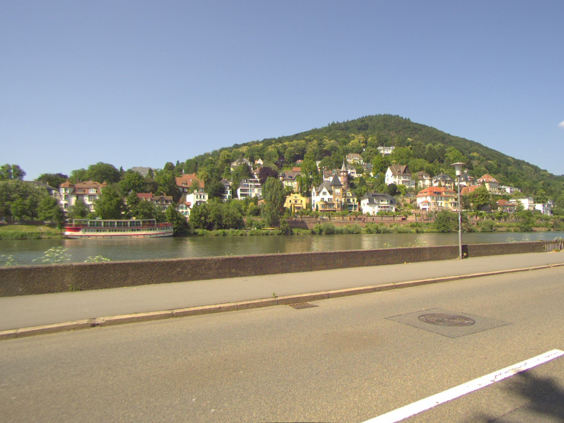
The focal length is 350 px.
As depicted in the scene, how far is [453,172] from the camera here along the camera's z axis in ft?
48.1

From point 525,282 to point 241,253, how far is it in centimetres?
768

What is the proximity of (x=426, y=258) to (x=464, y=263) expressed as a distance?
1635 millimetres

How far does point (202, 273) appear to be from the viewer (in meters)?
9.45

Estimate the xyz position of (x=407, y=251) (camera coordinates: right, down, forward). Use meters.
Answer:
(4.91, 1.51, 13.29)

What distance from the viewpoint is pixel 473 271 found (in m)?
10.5

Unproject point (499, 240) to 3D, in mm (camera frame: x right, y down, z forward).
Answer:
(10623, 1339, 16419)

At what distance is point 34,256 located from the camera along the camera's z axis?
8.96 metres

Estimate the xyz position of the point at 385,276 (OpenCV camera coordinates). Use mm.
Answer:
(2853, 1721, 9409)

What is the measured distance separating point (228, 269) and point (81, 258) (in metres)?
3.85

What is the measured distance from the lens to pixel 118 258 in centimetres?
876

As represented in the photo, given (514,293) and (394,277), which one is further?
(394,277)

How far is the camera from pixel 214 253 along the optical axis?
32.8 feet

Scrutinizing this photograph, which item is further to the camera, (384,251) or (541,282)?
(384,251)

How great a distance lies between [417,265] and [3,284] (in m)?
11.2

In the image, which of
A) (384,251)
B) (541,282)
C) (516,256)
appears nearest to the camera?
(541,282)

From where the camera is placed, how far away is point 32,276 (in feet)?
25.4

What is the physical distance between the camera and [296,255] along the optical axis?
1090 cm

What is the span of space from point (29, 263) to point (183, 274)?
3.27 meters

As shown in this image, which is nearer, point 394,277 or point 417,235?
point 394,277

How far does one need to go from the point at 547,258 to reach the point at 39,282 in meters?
17.1

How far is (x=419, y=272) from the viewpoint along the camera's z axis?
33.8 ft

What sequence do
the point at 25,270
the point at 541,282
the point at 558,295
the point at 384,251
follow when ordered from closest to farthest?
the point at 558,295 → the point at 25,270 → the point at 541,282 → the point at 384,251
